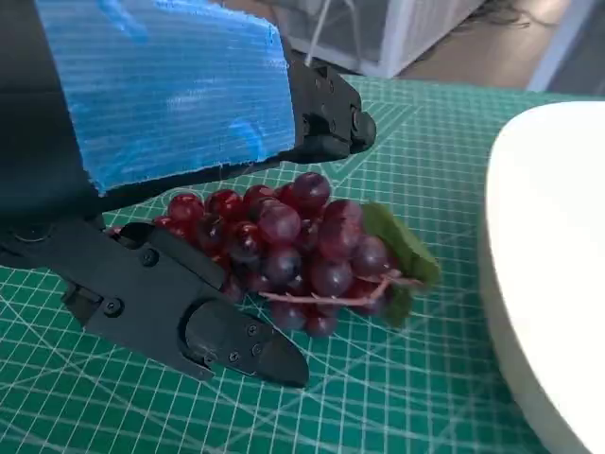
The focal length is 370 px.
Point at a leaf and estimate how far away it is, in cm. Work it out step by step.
Location: (398, 309)
Endpoints: (387, 304), (410, 310)
Apparent span = sqrt((410 - 387)^2 + (310 - 304)^2) = 24 px
Actual span: about 1.1 cm
Distance from the camera = focal length * actual span / apparent span = 370 * 1.1 / 24 = 17.0 cm
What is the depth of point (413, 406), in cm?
16.5
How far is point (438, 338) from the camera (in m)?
0.185
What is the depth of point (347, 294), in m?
0.157
